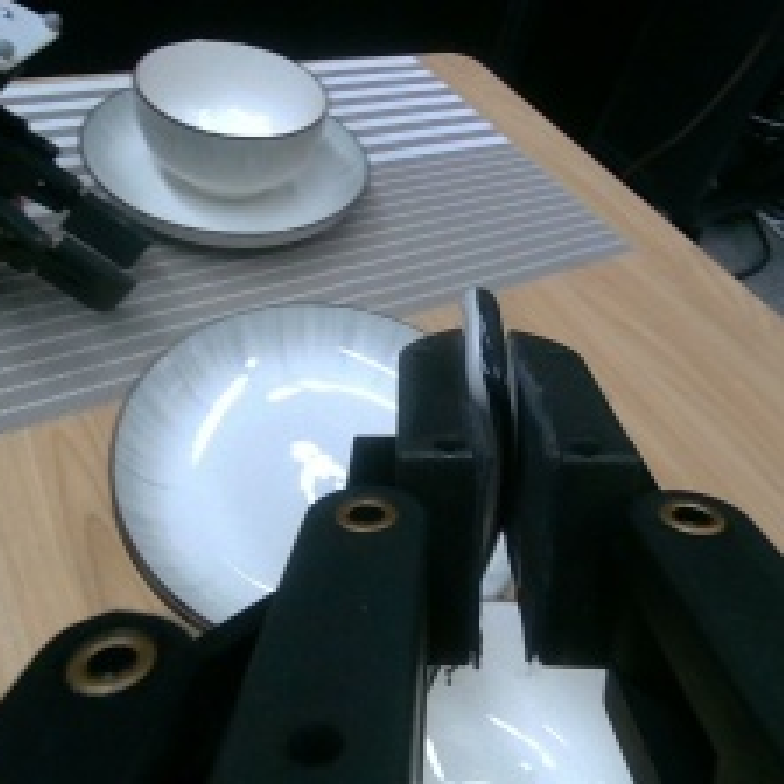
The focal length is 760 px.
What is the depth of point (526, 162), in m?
0.619
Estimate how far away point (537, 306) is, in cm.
49.3
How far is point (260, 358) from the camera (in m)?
0.371
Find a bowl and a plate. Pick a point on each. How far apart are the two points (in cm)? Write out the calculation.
Bowl: at (232, 103), depth ≈ 49.7 cm
Plate: at (169, 211), depth ≈ 45.8 cm
Offset across the image ≈ 8.4 cm
Depth offset = 49.7 − 45.8 = 3.9 cm
Straight-line distance = √(offset across the image² + depth offset²) = √(8.4² + 3.9²) = 9.3 cm
